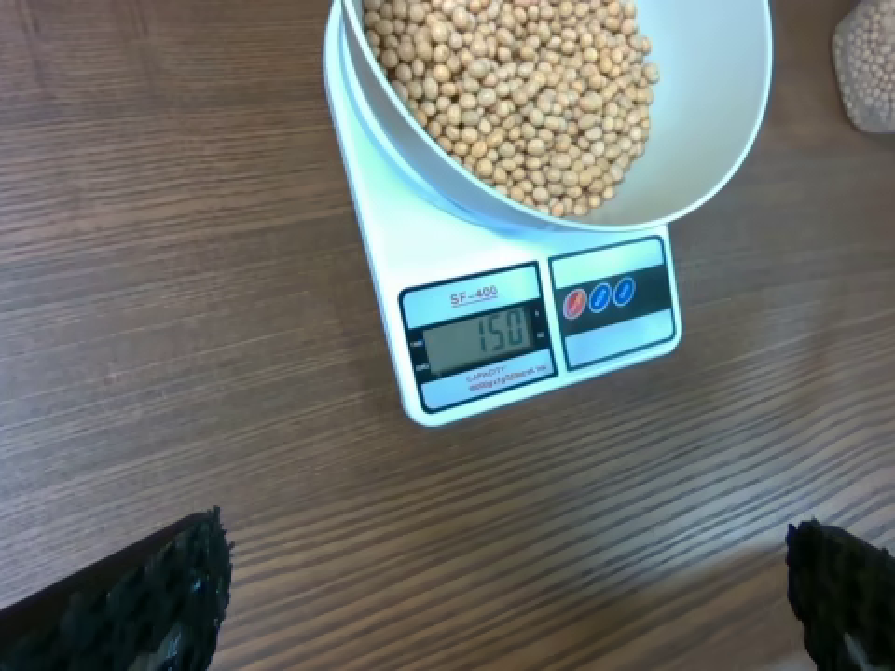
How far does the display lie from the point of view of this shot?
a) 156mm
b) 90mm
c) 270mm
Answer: c
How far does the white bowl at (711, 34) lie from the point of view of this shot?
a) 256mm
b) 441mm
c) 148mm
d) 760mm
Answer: a
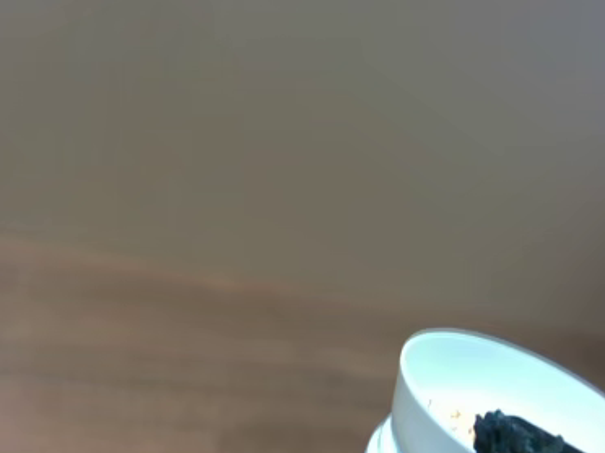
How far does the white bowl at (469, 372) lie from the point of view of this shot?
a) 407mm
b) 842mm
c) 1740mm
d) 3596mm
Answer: a
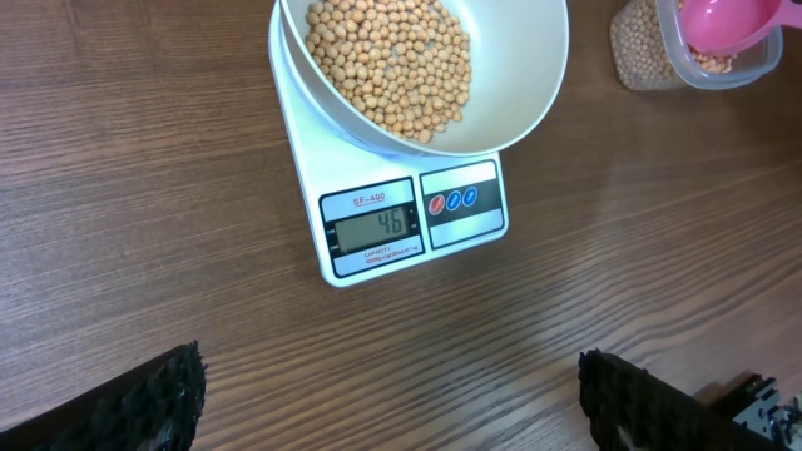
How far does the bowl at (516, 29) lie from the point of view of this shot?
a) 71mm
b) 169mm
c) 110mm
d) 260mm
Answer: d
